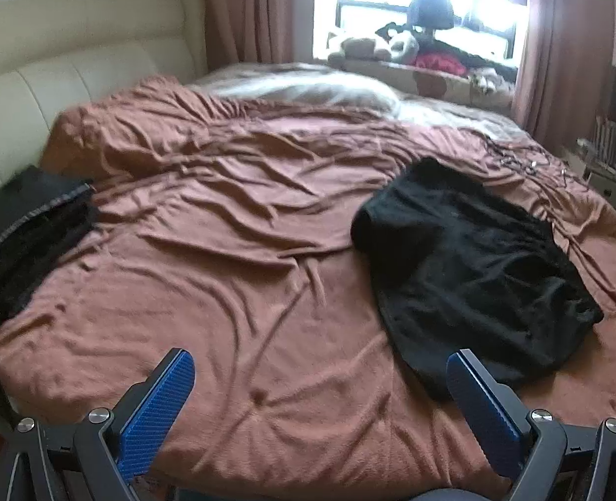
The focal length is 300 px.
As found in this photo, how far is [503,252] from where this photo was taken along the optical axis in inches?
13.96

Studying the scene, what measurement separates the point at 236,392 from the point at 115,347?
0.442ft

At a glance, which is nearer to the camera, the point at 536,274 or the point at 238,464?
the point at 238,464

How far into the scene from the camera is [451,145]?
29.60 inches

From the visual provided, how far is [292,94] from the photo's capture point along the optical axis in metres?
0.959

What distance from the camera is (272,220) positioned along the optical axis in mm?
437

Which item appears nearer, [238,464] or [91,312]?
[238,464]

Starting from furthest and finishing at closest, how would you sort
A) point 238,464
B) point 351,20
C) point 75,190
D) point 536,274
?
point 351,20 → point 75,190 → point 536,274 → point 238,464

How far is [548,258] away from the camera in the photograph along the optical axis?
32.2 centimetres

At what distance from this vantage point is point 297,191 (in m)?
0.514

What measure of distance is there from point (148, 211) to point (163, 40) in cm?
118.3

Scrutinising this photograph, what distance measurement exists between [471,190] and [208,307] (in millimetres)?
510

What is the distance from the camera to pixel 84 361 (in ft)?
0.742

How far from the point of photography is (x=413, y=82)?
4.572 feet

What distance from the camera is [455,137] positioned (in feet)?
2.655

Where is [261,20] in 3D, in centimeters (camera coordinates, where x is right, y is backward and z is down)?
(-24.9, -122.5, -118.6)

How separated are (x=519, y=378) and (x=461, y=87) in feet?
5.421

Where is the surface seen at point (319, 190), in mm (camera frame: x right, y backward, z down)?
(20, -516, -103)

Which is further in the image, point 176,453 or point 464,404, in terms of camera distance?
point 176,453

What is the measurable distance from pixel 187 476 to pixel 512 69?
218.1cm

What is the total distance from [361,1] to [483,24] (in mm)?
920

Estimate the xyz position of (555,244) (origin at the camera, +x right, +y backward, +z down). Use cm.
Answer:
(38.9, -36.2, -1.3)

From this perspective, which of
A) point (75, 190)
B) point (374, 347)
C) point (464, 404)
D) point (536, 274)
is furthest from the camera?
point (75, 190)
